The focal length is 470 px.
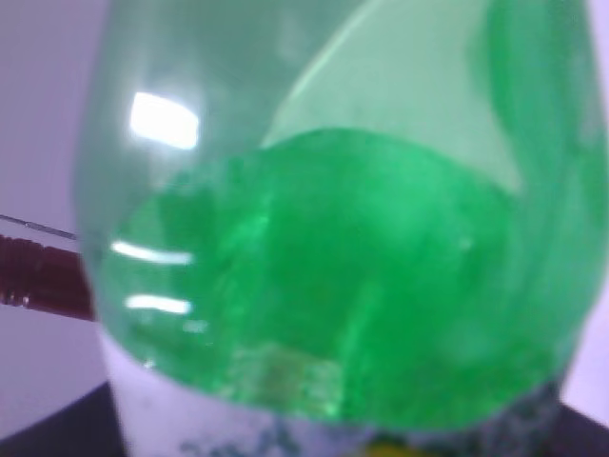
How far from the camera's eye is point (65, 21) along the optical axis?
334mm

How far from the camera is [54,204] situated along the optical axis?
1.133 feet

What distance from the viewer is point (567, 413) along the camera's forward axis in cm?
7.3

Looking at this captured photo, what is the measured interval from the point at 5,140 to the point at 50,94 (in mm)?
47

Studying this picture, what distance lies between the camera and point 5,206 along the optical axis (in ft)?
1.130

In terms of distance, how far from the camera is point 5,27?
0.329m

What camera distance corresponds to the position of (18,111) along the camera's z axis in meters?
0.336

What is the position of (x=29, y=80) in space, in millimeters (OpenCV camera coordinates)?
(-197, -96, 334)

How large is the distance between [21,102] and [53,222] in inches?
3.46

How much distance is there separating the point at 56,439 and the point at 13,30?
35.5 centimetres

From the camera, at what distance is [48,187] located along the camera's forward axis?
1.128 feet

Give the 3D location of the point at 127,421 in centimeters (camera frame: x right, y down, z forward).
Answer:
(-2.6, 3.0, 6.9)

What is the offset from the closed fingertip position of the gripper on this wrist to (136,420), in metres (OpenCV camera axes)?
(-0.027, -0.002, -0.050)

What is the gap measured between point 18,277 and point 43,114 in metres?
0.181

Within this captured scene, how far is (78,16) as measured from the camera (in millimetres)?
333

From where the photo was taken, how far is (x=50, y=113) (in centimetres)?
33.8

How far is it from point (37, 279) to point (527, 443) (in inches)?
8.04

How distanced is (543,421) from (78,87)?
0.354 m

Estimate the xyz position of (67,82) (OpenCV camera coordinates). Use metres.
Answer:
(-0.171, -0.095, 0.336)
